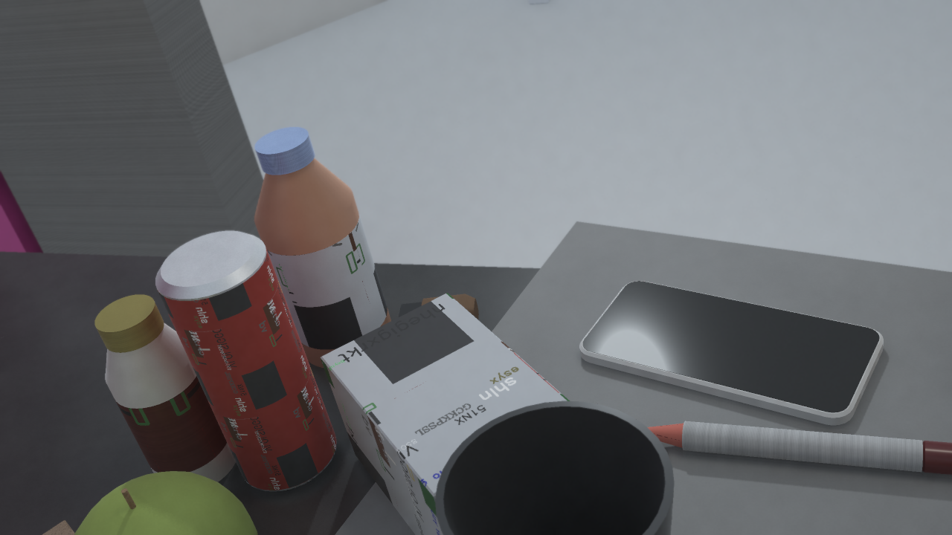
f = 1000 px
The marker @ <810, 446> and the spot at pixel <435, 478> sit about 17.9 cm from each other.
The range from the camera to the spot at pixel <832, 372> is 50.6 cm.
Straight-line distance, the phone @ <736, 351> to the bottle @ <160, 391>: 29.7 cm.
Straight-line distance, the spot at pixel <597, 129> to the spot at pixel <832, 372>: 215.7 cm.
Measured in 3D, the distance from the spot at pixel <491, 320> to the spot at pixel <499, 4> is 304.8 cm.
